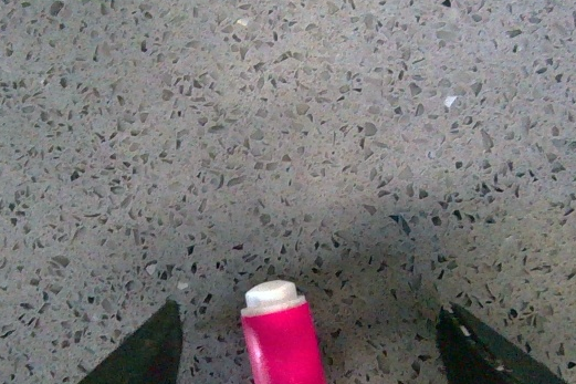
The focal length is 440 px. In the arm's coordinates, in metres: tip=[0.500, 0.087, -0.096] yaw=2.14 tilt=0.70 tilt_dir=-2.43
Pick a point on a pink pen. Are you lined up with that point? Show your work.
Pink pen: at (278, 322)
Where the gripper would land if it went straight down: (299, 315)
Error right in the picture ≈ -0.004 m
Error up in the picture ≈ -0.001 m
Picture right, in the arm's axes = (cos(yaw), sin(yaw)) = (cos(2.14), sin(2.14)) = (-0.539, 0.842)
Picture up, in the arm's axes = (-sin(yaw), cos(yaw)) = (-0.842, -0.539)
Move = error right × picture right + error up × picture up = -0.004 × (-0.539, 0.842) + (-0.001) × (-0.842, -0.539) = (0.003, -0.003) m
Goal = tip + move = (0.500, 0.087) + (0.003, -0.003) = (0.503, 0.084) m
Length of the move = √(0.003² + (-0.003)²) = 0.004 m
Lined up (within 0.02 m)? 0.004 < 0.02, so yes
